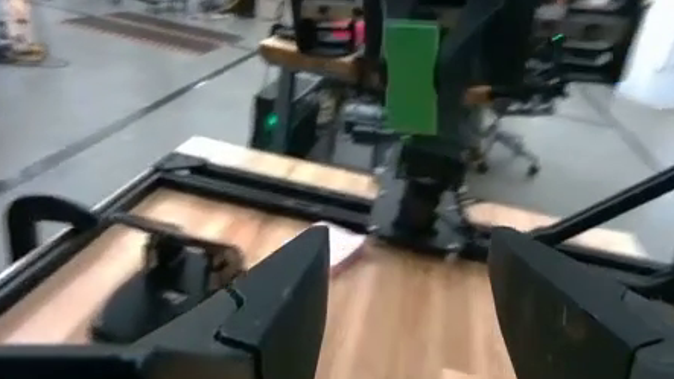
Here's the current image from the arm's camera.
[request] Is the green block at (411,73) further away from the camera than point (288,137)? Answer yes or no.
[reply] no
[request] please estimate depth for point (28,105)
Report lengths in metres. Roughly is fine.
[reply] approximately 2.97 m
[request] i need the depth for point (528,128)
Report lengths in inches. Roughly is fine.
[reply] approximately 155 in
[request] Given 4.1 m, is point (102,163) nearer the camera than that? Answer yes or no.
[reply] yes
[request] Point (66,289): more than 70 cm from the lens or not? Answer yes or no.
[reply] no
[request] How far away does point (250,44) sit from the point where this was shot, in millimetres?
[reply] approximately 4914 mm
